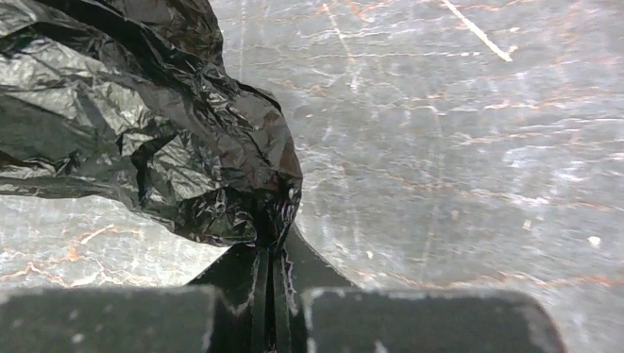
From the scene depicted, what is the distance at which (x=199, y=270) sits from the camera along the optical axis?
0.291 meters

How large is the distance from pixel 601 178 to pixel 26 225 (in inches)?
17.02

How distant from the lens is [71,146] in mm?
91

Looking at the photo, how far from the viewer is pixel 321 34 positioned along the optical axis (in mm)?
318

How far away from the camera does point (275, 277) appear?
8.7cm

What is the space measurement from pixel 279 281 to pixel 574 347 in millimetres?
213

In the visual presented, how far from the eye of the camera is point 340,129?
0.960 feet

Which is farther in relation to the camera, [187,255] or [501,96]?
[187,255]

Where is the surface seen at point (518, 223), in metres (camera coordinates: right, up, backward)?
(0.120, -0.027, -0.249)

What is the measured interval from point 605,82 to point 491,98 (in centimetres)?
6.2

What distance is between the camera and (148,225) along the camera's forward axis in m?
0.311

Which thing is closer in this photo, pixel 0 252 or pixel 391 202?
pixel 391 202

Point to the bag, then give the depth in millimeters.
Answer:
(67, 102), 87 millimeters

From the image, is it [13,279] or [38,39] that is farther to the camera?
[13,279]

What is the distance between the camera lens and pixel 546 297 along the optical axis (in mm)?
236

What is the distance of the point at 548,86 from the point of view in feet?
0.872

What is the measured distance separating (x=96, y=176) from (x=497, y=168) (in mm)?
233

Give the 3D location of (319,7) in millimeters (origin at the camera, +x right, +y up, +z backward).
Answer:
(5, 136, -326)
